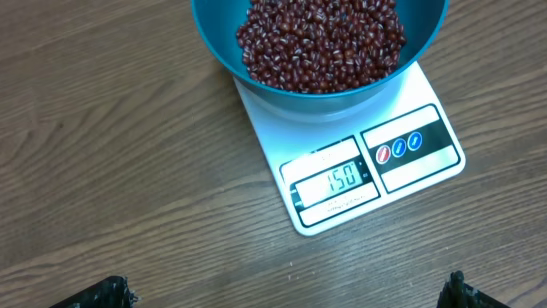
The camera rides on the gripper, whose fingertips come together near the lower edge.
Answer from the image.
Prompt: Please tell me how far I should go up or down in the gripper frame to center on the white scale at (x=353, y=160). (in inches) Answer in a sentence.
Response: Move 1.2 inches down.

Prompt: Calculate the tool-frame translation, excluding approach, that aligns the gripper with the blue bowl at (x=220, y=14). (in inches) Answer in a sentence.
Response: It's 2.0 inches left and 3.1 inches up in the gripper's frame.

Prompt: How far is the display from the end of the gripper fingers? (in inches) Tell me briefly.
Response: My estimate: 7.1 inches.

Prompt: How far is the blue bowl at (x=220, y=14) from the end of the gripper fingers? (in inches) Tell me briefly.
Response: My estimate: 8.8 inches.

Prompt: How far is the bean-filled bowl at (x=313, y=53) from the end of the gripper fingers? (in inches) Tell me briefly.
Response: My estimate: 7.9 inches.

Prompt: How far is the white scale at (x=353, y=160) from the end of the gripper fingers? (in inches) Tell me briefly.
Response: My estimate: 7.4 inches.

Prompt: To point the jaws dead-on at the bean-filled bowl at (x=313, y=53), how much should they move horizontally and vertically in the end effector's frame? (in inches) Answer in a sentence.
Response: You'd move 0.7 inches right and 2.0 inches up.

